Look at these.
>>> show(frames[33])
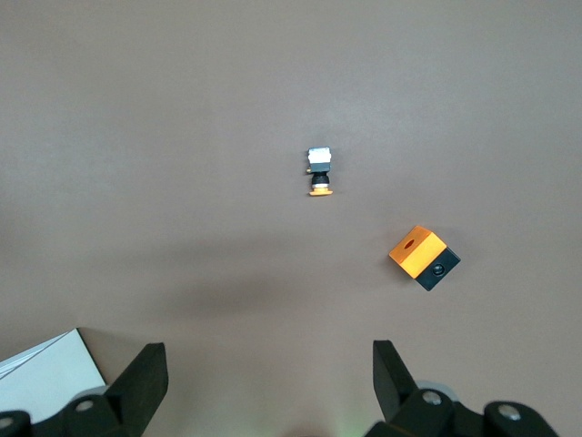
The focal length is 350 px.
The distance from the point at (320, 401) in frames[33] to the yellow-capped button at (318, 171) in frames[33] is 43 cm.
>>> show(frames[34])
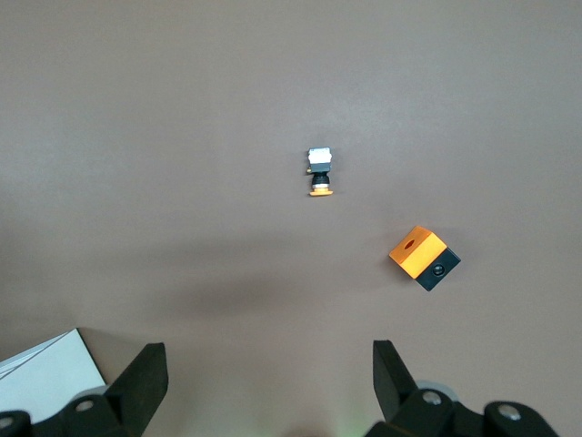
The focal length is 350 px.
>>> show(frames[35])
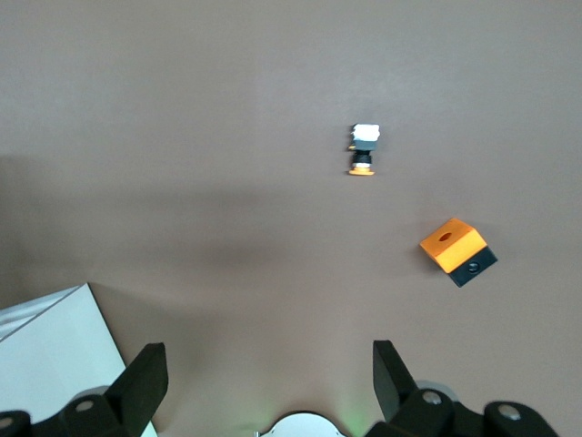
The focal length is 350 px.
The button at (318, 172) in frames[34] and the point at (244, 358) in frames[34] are 37 cm apart.
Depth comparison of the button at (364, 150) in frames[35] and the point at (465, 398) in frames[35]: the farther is the point at (465, 398) in frames[35].
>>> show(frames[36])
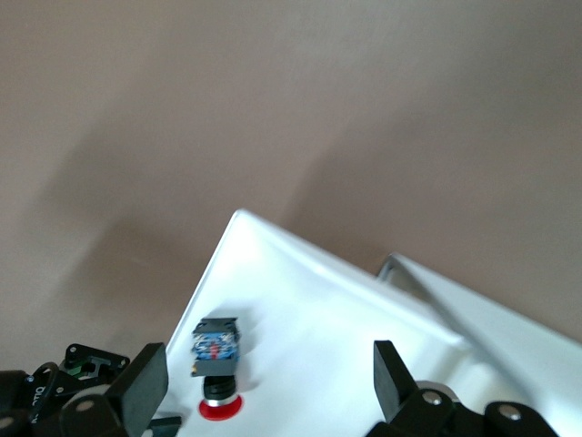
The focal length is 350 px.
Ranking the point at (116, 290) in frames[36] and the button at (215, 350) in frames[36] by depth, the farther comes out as the point at (116, 290) in frames[36].
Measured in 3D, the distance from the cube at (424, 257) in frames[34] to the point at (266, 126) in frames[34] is 33 cm.
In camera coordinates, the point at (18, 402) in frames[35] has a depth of 43 cm.
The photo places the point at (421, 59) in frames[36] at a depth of 40 cm.
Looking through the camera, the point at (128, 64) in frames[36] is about 40 cm away.
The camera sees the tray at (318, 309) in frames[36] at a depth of 32 cm.
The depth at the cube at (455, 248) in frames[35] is 52 cm.
